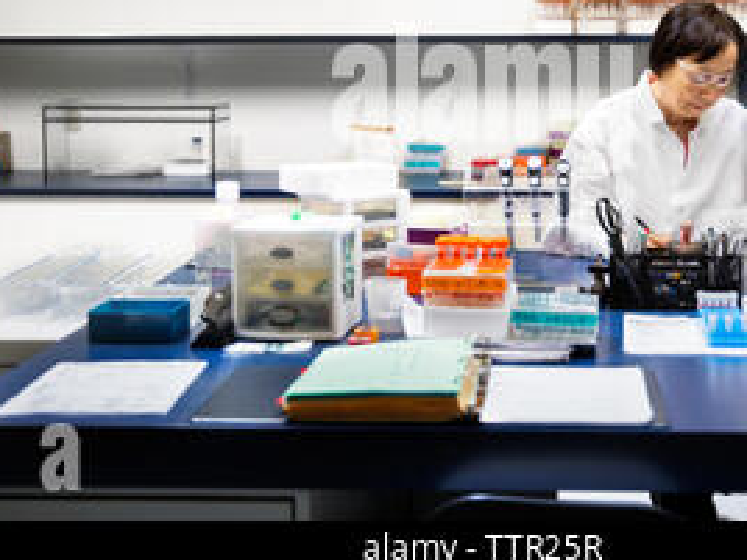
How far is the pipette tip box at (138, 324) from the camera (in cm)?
177.1
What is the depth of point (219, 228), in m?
2.137
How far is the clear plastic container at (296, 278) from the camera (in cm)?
176.4
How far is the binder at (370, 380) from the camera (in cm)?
139.7
